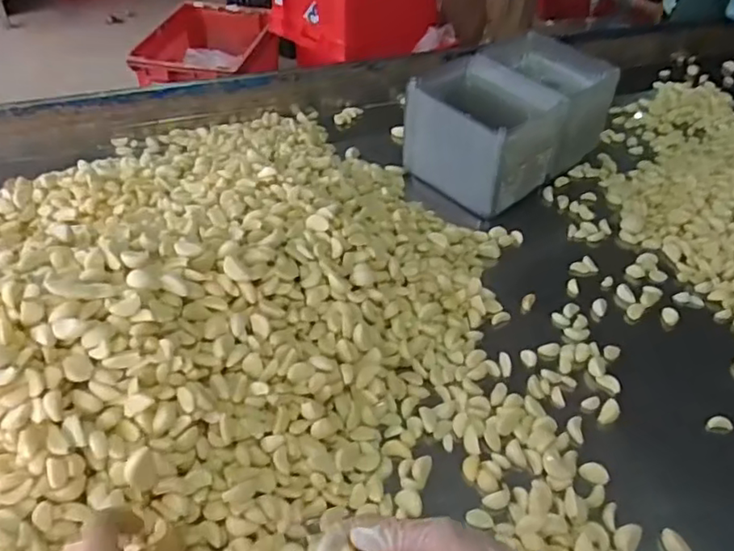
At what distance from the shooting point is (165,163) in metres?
0.781

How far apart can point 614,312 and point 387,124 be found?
49.3 cm

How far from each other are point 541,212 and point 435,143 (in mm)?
198

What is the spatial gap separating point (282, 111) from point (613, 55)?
0.849 meters

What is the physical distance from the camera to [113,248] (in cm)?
56.0

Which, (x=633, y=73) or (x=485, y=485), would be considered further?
(x=633, y=73)

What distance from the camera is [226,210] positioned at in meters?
0.662

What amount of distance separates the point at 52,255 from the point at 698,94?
1.123 meters

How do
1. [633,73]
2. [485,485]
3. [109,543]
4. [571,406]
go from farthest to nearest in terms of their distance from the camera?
[633,73], [571,406], [485,485], [109,543]

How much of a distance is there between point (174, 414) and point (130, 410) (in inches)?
1.32

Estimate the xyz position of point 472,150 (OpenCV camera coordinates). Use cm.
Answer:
(13.6, -16.0, 78.0)

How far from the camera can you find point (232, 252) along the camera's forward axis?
58.7 cm

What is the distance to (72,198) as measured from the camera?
2.468 ft

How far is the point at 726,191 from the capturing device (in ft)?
2.716

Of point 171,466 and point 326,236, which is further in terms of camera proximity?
point 326,236

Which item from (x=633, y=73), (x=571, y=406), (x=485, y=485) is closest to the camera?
(x=485, y=485)

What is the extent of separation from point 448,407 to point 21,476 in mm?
361

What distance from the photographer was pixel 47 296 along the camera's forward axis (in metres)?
0.515

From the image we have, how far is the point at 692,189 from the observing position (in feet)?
2.802

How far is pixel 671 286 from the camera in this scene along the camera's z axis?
743mm

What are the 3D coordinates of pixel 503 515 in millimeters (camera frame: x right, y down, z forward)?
(121, 212, 537)

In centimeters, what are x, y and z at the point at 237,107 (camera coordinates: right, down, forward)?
(-20.5, -26.7, 99.7)

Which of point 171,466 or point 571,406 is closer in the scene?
point 171,466
